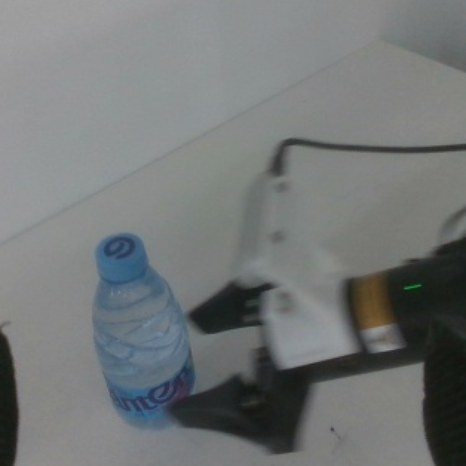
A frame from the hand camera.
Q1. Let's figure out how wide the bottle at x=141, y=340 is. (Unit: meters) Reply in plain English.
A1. From the image, the width of the bottle at x=141, y=340 is estimated at 0.065 m.

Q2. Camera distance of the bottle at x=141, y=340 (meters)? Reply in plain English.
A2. The bottle at x=141, y=340 appears at a camera distance of 0.440 m.

